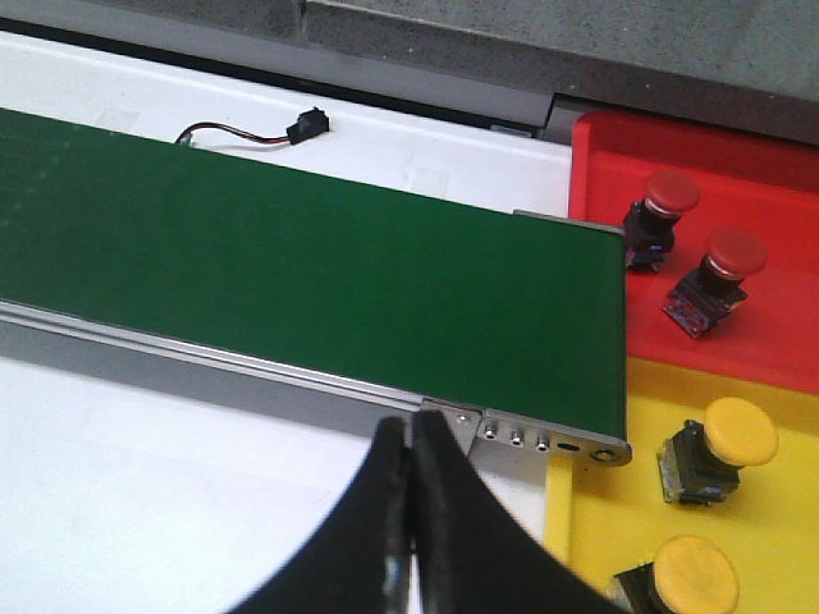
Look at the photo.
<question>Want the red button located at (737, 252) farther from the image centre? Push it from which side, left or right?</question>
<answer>left</answer>
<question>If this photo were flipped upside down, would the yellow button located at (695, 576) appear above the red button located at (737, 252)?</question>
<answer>yes</answer>
